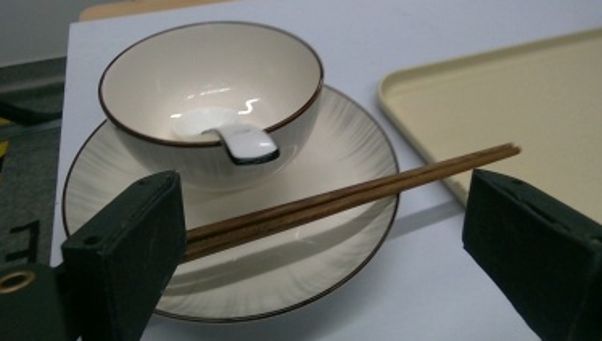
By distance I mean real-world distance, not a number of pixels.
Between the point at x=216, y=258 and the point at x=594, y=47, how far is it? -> About 0.415 meters
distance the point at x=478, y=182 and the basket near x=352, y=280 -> I don't see any basket in this image.
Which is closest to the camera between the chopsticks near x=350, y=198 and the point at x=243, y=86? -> The chopsticks near x=350, y=198
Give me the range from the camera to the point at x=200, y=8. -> About 0.389 meters
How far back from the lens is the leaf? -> No leaf in view, so I can't say.
